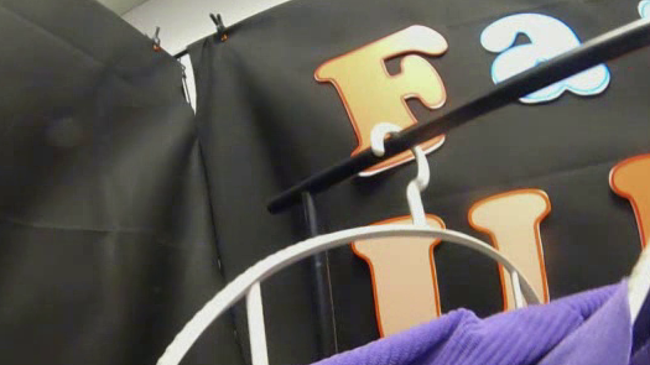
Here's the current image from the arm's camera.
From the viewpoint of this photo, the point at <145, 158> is 70.0 centimetres away.
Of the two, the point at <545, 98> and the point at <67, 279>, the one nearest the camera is the point at <67, 279>.
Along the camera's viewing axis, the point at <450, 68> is 72.0 centimetres out.
